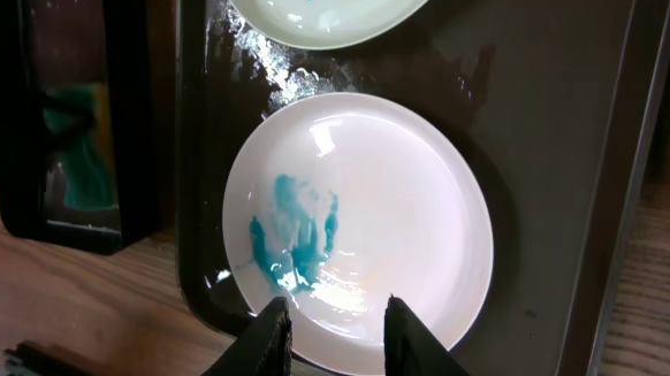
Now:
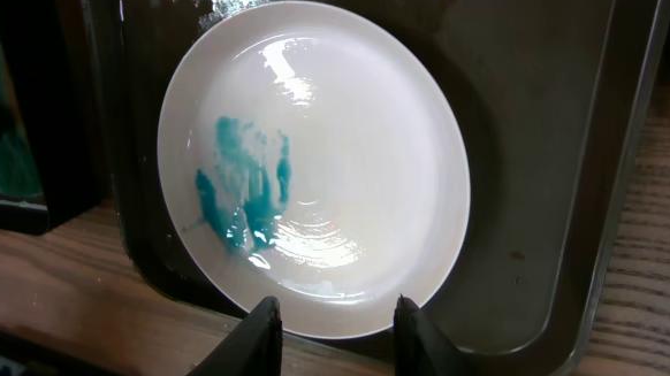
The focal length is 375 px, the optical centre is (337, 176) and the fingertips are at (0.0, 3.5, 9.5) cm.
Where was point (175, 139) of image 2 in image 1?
[239, 190]
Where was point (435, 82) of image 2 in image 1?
[467, 164]
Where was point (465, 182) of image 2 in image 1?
[489, 247]
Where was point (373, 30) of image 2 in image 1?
[417, 119]
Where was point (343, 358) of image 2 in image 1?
out of view
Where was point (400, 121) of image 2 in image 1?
[435, 192]
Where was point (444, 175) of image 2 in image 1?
[471, 242]
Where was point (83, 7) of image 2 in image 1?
[176, 75]
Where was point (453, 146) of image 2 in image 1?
[480, 218]
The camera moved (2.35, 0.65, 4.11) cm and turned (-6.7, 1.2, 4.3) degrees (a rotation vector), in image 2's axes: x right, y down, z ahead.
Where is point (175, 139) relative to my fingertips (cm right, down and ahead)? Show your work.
Same point in image 1: (239, 190)
Lens distortion: small
Without the rotation = (239, 190) rotated by (6.7, -1.2, -4.3) degrees = (230, 154)
Parallax in x = 230 - 175 = 55 px
Pixels from centre = 230 - 337 = -107 px
Depth = (focal length × move right - pixels from centre × move ahead) / parallax = (375 × 2.35 - (-107) × 4.11) / 55 = (881.25 - (-439.77)) / 55 = 1321.02 / 55 = 24.0 cm
Right of the camera = (x - centre x) × depth / focal length = (175 - 337) × 24.0 / 375 = -10.4 cm
Down from the camera = (y - centre y) × depth / focal length = (139 - 176) × 24.0 / 375 = -2.4 cm
Offset = (right, down, depth) - fingertips = (-10.4, -2.4, 24.0) - (0.0, 3.5, 9.5) = (-10.4, -5.9, 14.5) cm
Would the fingertips close on that exact spot? no
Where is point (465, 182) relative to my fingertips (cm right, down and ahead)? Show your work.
Same point in image 1: (489, 247)
Lens distortion: small
Without the rotation = (489, 247) rotated by (6.7, -1.2, -4.3) degrees = (481, 191)
Parallax in x = 481 - 465 = 16 px
Pixels from centre = 481 - 337 = 144 px
Depth = (focal length × move right - pixels from centre × move ahead) / parallax = (375 × 2.35 - 144 × 4.11) / 16 = (881.25 - 591.84) / 16 = 289.41 / 16 = 18.1 cm
Right of the camera = (x - centre x) × depth / focal length = (465 - 337) × 18.1 / 375 = 6.2 cm
Down from the camera = (y - centre y) × depth / focal length = (182 - 176) × 18.1 / 375 = 0.3 cm
Offset = (right, down, depth) - fingertips = (6.2, 0.3, 18.1) - (0.0, 3.5, 9.5) = (6.2, -3.2, 8.6) cm
Would the fingertips close on that exact spot? no
